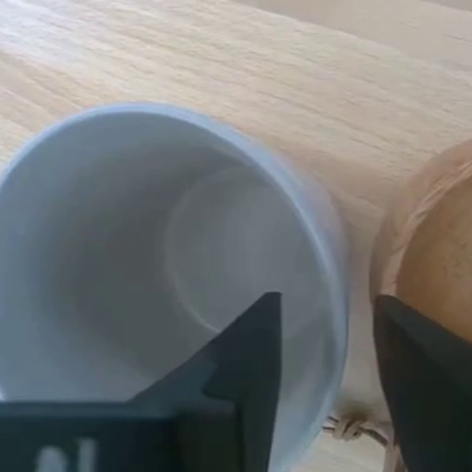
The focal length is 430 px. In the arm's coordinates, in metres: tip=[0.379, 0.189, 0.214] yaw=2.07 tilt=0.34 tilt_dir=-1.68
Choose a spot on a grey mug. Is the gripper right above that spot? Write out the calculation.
Grey mug: at (157, 251)
Where the gripper would land: (334, 310)
Error right in the picture ≈ -0.092 m
Error up in the picture ≈ -0.002 m
Picture right, in the arm's axes = (cos(yaw), sin(yaw)) = (cos(2.07), sin(2.07)) = (-0.479, 0.878)
Picture up, in the arm's axes = (-sin(yaw), cos(yaw)) = (-0.878, -0.479)
Move = error right · picture right + error up · picture up = -0.092 · (-0.479, 0.878) + (-0.002) · (-0.878, -0.479) = (0.046, -0.080) m
Target = tip + move = (0.379, 0.189) + (0.046, -0.080) = (0.425, 0.109) m
Distance to move = √(0.046² + (-0.080)²) = 0.092 m
Lined up (within 0.02 m)? 0.092 ≥ 0.02, so no
